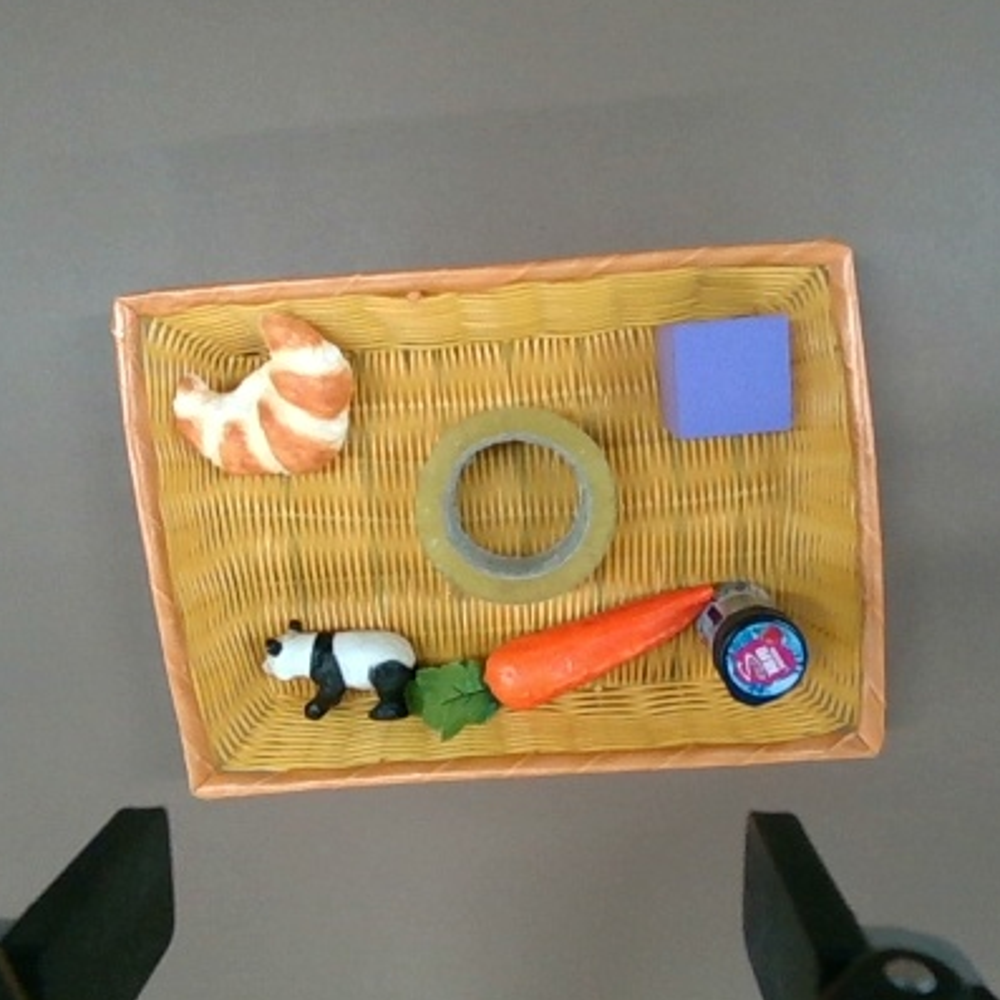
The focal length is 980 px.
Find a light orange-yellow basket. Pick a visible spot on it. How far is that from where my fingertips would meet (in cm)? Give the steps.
Where the fingertips would meet: pixel (458, 871), depth ≈ 16.4 cm
Light orange-yellow basket: pixel (777, 510), depth ≈ 58.7 cm
Ahead = object depth − fingertip depth = 58.7 − 16.4 = 42.3 cm
Right of the fingertips ≈ 16.5 cm
Down from the fingertips ≈ -5.7 cm
Total distance = √(ahead² + right² + down²) = √(42.3² + 16.5² + (-5.7)²) = 45.8 cm
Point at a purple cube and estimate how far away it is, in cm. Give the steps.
Location: (721, 366)
Edge pixels: (720, 322), (731, 435)
Size in pixels = √((731 − 720)² + (435 − 322)²) = 114 px
Physical size ≈ 6.0 cm
Distance from the camera = focal length × physical size ÷ size in pixels = 980 × 6.0 ÷ 114 = 51.6 cm
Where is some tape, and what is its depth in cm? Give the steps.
Location: (492, 578)
Edge pixels: (416, 505), (615, 505)
Size in pixels = 615 − 416 = 199 px
Physical size ≈ 11.1 cm
Distance from the camera = focal length × physical size ÷ size in pixels = 980 × 11.1 ÷ 199 = 54.7 cm
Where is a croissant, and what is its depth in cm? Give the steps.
Location: (285, 416)
Edge pixels: (208, 457), (341, 356)
Size in pixels = √((341 − 208)² + (457 − 356)²) = 167 px
Physical size ≈ 9.5 cm
Distance from the camera = focal length × physical size ÷ size in pixels = 980 × 9.5 ÷ 167 = 55.7 cm
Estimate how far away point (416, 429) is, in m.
0.588
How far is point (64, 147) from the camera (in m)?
0.571
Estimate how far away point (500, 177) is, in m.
0.571
